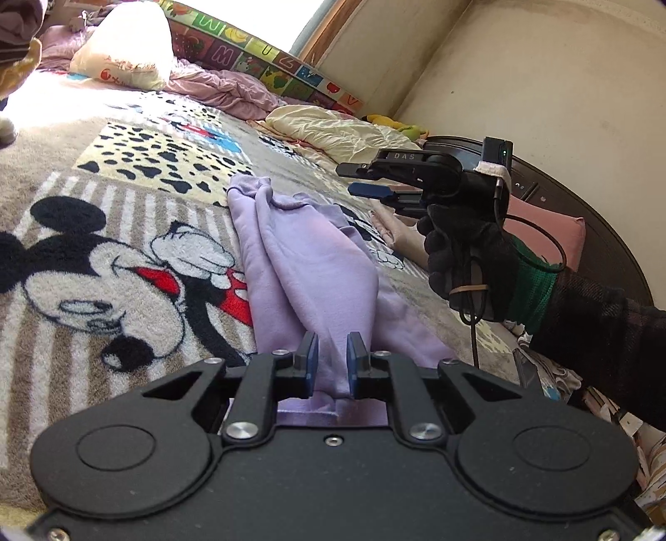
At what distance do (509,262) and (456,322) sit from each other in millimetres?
278

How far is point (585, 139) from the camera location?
3.372 ft

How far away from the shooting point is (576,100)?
104.7 cm

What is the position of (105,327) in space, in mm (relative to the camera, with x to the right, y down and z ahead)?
(-133, 34, 141)

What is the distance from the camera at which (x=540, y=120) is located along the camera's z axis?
1.22 meters

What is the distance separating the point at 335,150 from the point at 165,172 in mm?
811

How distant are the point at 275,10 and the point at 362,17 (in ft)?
1.73

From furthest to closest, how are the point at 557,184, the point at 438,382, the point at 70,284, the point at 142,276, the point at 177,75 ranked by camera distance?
the point at 557,184, the point at 177,75, the point at 142,276, the point at 70,284, the point at 438,382

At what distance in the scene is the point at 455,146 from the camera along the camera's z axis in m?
1.54

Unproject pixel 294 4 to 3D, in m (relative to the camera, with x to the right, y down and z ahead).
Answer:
(-0.238, -1.544, 1.319)

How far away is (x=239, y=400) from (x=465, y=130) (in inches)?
74.02

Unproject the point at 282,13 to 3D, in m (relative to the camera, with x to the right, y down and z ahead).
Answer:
(-0.305, -1.477, 1.331)

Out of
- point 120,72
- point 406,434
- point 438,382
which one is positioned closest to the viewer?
point 406,434

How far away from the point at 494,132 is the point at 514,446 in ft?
5.88

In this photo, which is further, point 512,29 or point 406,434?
point 512,29

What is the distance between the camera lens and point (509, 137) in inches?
53.55

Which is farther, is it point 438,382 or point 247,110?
point 247,110

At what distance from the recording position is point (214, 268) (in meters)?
0.26

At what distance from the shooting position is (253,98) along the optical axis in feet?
3.90

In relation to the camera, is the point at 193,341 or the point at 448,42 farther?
the point at 448,42

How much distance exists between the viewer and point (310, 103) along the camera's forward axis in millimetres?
1659

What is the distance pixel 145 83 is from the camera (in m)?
0.71

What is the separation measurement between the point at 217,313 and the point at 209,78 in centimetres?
122.3
